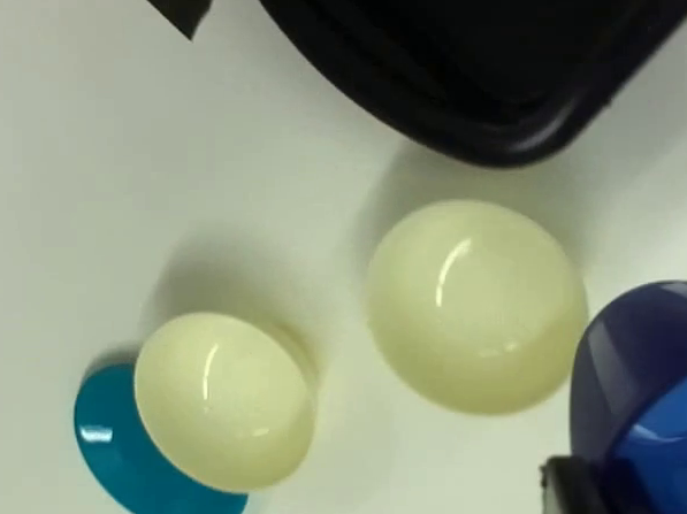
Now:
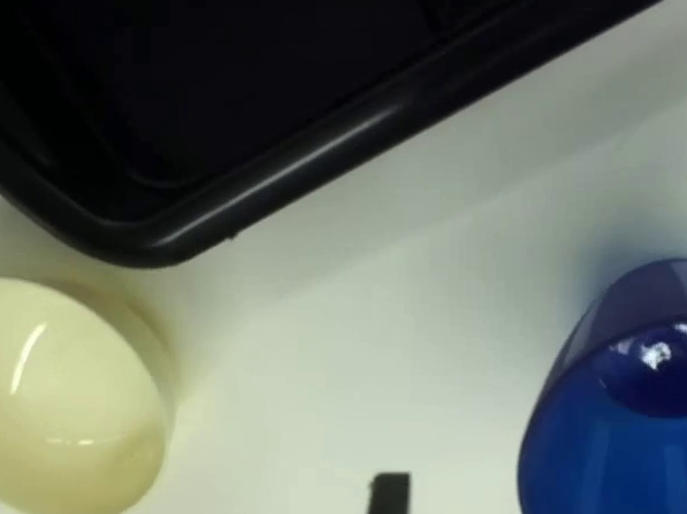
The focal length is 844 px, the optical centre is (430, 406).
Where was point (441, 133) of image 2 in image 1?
out of view
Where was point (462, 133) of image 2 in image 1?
out of view
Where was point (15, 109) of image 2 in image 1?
[414, 67]
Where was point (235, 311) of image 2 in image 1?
[610, 188]
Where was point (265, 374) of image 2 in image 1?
[647, 239]
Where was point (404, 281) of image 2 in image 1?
out of view
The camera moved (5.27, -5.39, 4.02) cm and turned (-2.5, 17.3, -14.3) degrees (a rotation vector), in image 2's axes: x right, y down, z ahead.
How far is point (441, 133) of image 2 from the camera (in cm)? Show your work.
In image 1: out of view, so can't triangulate
Depth by eye ≈ 22.8 cm
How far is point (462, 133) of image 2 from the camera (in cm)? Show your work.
In image 1: out of view, so can't triangulate
Depth by eye ≈ 22.7 cm
